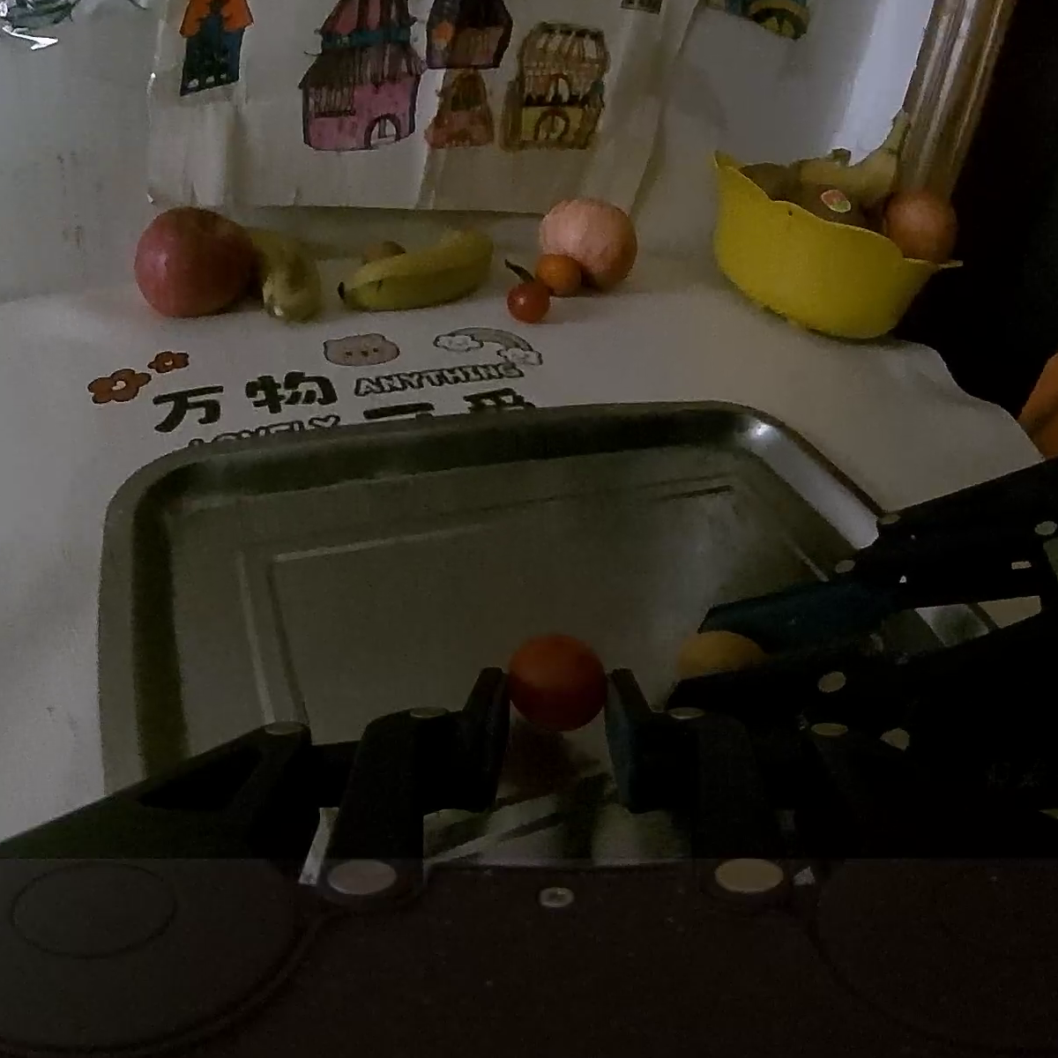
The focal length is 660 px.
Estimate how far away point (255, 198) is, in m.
0.344
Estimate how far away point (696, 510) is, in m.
0.275
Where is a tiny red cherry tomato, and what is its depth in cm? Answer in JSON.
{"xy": [556, 674], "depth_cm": 15.6}
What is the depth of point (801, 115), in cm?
50.6
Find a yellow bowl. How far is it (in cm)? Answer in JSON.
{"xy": [840, 280], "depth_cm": 42.0}
